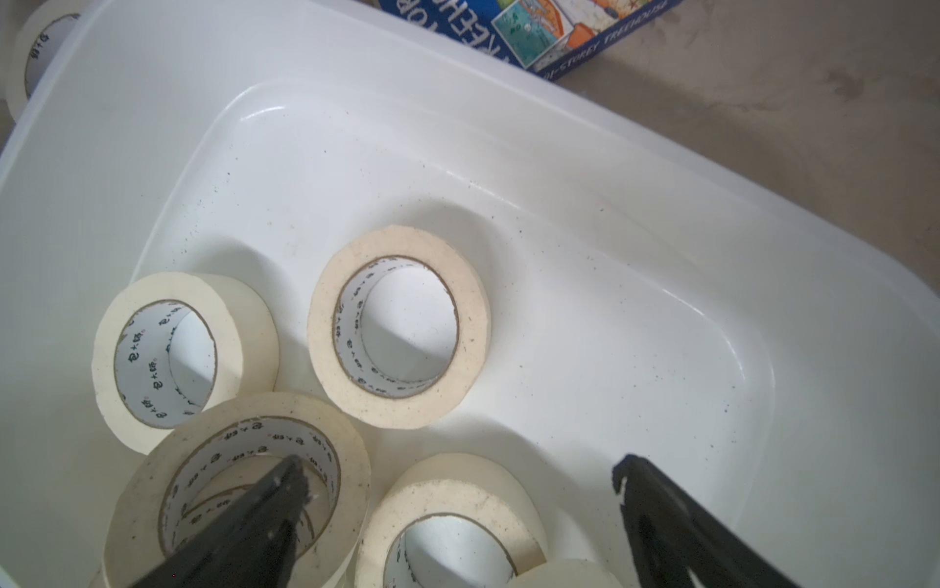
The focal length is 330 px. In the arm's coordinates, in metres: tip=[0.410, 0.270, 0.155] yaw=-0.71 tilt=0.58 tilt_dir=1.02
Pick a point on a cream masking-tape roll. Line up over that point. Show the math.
Cream masking-tape roll: at (279, 423)
Where the gripper would land: (487, 394)
Gap right in the image ≈ -0.132 m
Gap up in the image ≈ -0.016 m
Image right, in the arm's axes = (cos(yaw), sin(yaw)) = (cos(-0.71), sin(-0.71)) = (0.758, -0.652)
Image up, in the arm's axes = (-sin(yaw), cos(yaw)) = (0.652, 0.758)
Move = gap right × image right + gap up × image up = -0.132 × (0.758, -0.652) + (-0.016) × (0.652, 0.758) = (-0.110, 0.074) m
Goal = tip + move = (0.410, 0.270) + (-0.110, 0.074) = (0.300, 0.344) m
Distance to move = √((-0.110)² + 0.074²) = 0.133 m
Lined up before moving (within 0.02 m)? 0.133 ≥ 0.02, so no
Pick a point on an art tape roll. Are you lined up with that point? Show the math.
Art tape roll: at (148, 399)
Where the gripper would land: (487, 394)
Gap right in the image ≈ -0.247 m
Gap up in the image ≈ -0.008 m
Image right, in the arm's axes = (cos(yaw), sin(yaw)) = (cos(-0.71), sin(-0.71)) = (0.758, -0.652)
Image up, in the arm's axes = (-sin(yaw), cos(yaw)) = (0.652, 0.758)
Move = gap right × image right + gap up × image up = -0.247 × (0.758, -0.652) + (-0.008) × (0.652, 0.758) = (-0.192, 0.155) m
Goal = tip + move = (0.410, 0.270) + (-0.192, 0.155) = (0.218, 0.425) m
Distance to move = √((-0.192)² + 0.155²) = 0.247 m
Lined up (within 0.02 m)? 0.247 ≥ 0.02, so no
